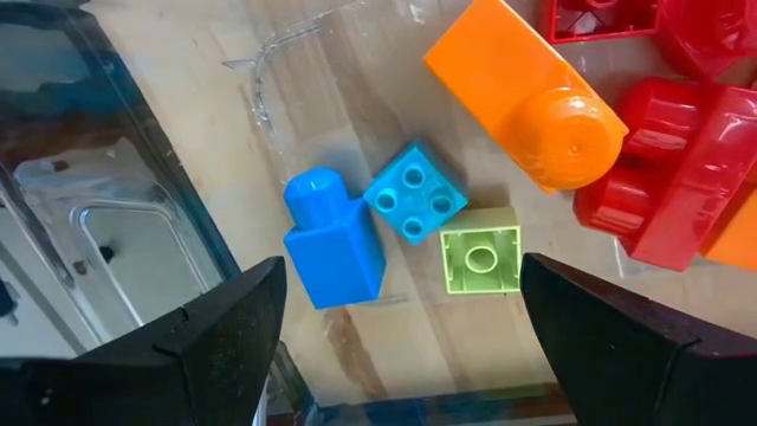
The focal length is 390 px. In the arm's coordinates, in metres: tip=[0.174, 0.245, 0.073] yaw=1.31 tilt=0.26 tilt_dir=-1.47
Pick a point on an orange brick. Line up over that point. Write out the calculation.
Orange brick: at (528, 96)
Spot straight below the gripper: (435, 199)
Error right in the image: about 0.027 m
Error up in the image: about 0.045 m
Image right, in the arm's axes = (cos(yaw), sin(yaw)) = (cos(1.31), sin(1.31)) = (0.258, 0.966)
Image up, in the arm's axes = (-sin(yaw), cos(yaw)) = (-0.966, 0.258)
Move = error right * image right + error up * image up = 0.027 * (0.258, 0.966) + 0.045 * (-0.966, 0.258) = (-0.037, 0.038) m
Goal = tip + move = (0.174, 0.245) + (-0.037, 0.038) = (0.137, 0.283) m
Length of the move = sqrt((-0.037)^2 + 0.038^2) = 0.053 m
Lined up already (within 0.02 m)? 0.053 >= 0.02, so no
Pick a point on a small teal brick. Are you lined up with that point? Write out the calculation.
Small teal brick: at (413, 194)
Spot straight below the gripper: (435, 199)
Error right in the image: about -0.009 m
Error up in the image: about 0.001 m
Image right, in the arm's axes = (cos(yaw), sin(yaw)) = (cos(1.31), sin(1.31)) = (0.258, 0.966)
Image up, in the arm's axes = (-sin(yaw), cos(yaw)) = (-0.966, 0.258)
Move = error right * image right + error up * image up = -0.009 * (0.258, 0.966) + 0.001 * (-0.966, 0.258) = (-0.003, -0.008) m
Goal = tip + move = (0.174, 0.245) + (-0.003, -0.008) = (0.171, 0.237) m
Length of the move = sqrt((-0.003)^2 + (-0.008)^2) = 0.009 m
Lined up (within 0.02 m)? 0.009 < 0.02, so yes
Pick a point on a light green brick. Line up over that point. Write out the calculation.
Light green brick: at (481, 257)
Spot straight below the gripper: (435, 199)
Error right in the image: about 0.022 m
Error up in the image: about -0.027 m
Image right, in the arm's axes = (cos(yaw), sin(yaw)) = (cos(1.31), sin(1.31)) = (0.258, 0.966)
Image up, in the arm's axes = (-sin(yaw), cos(yaw)) = (-0.966, 0.258)
Move = error right * image right + error up * image up = 0.022 * (0.258, 0.966) + (-0.027) * (-0.966, 0.258) = (0.032, 0.014) m
Goal = tip + move = (0.174, 0.245) + (0.032, 0.014) = (0.206, 0.259) m
Length of the move = sqrt(0.032^2 + 0.014^2) = 0.035 m
Lined up already (within 0.02 m)? 0.035 >= 0.02, so no
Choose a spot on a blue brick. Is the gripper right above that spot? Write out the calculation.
Blue brick: at (331, 241)
Spot straight below the gripper: (435, 199)
Error right in the image: about -0.041 m
Error up in the image: about -0.019 m
Image right, in the arm's axes = (cos(yaw), sin(yaw)) = (cos(1.31), sin(1.31)) = (0.258, 0.966)
Image up, in the arm's axes = (-sin(yaw), cos(yaw)) = (-0.966, 0.258)
Move = error right * image right + error up * image up = -0.041 * (0.258, 0.966) + (-0.019) * (-0.966, 0.258) = (0.008, -0.045) m
Goal = tip + move = (0.174, 0.245) + (0.008, -0.045) = (0.182, 0.200) m
Length of the move = sqrt(0.008^2 + (-0.045)^2) = 0.046 m
Lined up (within 0.02 m)? 0.046 >= 0.02, so no
